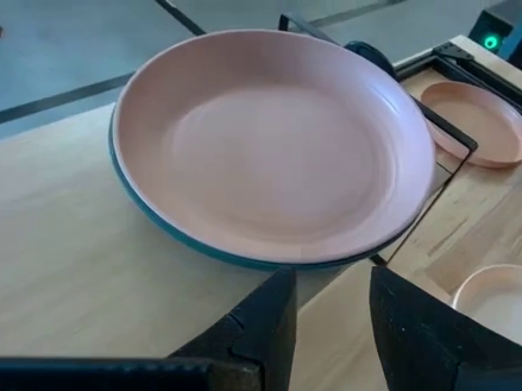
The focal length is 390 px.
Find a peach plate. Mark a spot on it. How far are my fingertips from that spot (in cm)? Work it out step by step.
Where the fingertips would meet: at (338, 284), depth ~ 11.0 cm
Peach plate: at (272, 149), depth ~ 27.2 cm
Forward = object depth - fingertip depth = 27.2 - 11.0 = 16.2 cm
Right of the fingertips ~ -3.1 cm
Down from the fingertips ~ -6.7 cm
Distance = sqrt(forward**2 + right**2 + down**2) = sqrt(16.2**2 + (-3.1)**2 + (-6.7)**2) = 17.8 cm
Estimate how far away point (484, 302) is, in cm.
41.1
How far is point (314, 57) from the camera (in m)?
0.290
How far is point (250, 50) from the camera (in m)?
0.283
